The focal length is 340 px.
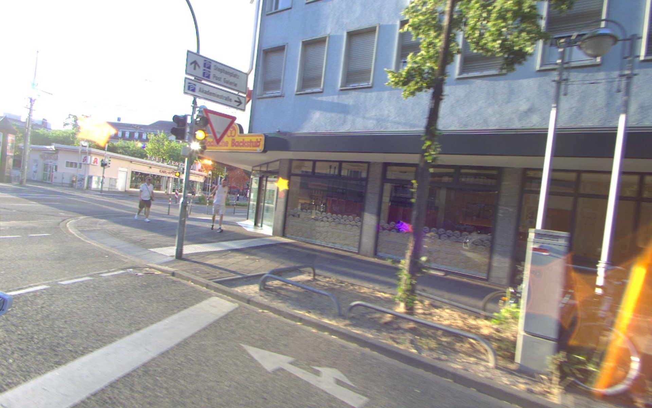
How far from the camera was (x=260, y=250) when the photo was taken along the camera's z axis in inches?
363

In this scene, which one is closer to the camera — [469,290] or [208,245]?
[469,290]

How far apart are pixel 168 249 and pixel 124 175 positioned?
3695 centimetres

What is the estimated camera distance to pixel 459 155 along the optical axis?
722cm

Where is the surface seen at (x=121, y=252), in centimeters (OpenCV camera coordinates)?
(-463, 85, 750)

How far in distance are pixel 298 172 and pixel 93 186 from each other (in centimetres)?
3174

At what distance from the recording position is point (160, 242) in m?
8.88

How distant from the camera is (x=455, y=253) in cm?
866

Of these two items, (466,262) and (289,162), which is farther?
(289,162)

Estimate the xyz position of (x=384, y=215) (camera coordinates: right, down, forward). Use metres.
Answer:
(1.72, 0.07, 10.14)

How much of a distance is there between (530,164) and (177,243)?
28.8ft

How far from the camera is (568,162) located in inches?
256

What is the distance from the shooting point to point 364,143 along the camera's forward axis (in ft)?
26.9

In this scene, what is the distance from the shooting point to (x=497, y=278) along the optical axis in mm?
8022

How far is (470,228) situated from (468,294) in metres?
12.3

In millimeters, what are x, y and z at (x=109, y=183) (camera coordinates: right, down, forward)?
(-23592, -3039, 36219)

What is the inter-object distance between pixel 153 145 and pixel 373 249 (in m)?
55.1

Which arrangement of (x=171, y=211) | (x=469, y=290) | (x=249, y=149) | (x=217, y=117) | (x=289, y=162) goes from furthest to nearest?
(x=171, y=211) > (x=289, y=162) > (x=249, y=149) > (x=217, y=117) > (x=469, y=290)

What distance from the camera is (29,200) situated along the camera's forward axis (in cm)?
1573

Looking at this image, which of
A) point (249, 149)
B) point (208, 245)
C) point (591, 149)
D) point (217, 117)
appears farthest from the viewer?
point (249, 149)

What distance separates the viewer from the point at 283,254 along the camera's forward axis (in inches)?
349

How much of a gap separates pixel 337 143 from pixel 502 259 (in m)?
4.83

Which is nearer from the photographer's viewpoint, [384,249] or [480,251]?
[480,251]
